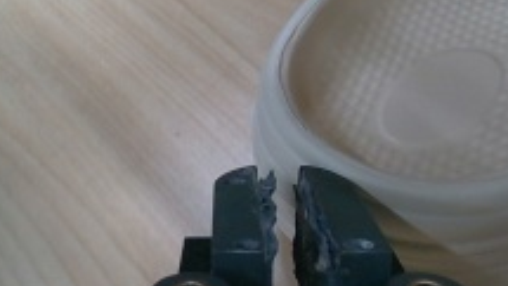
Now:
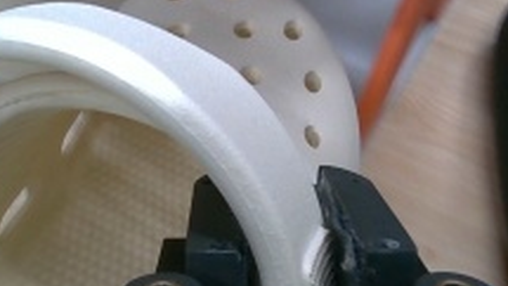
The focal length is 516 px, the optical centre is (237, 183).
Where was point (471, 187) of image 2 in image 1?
out of view
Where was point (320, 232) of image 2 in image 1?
moved
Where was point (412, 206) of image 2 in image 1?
out of view
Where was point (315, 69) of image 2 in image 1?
out of view
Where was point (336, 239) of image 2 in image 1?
on the gripper
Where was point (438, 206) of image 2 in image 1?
out of view
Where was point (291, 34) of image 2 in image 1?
out of view
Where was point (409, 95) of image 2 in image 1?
out of view
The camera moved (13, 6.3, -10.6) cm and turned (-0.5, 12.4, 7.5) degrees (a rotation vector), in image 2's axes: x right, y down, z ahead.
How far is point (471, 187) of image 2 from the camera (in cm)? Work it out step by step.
In image 1: out of view, so can't triangulate
Depth ~ 22.3 cm
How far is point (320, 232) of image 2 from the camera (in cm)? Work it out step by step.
In image 1: it moved, so can't triangulate
Depth ~ 9.0 cm
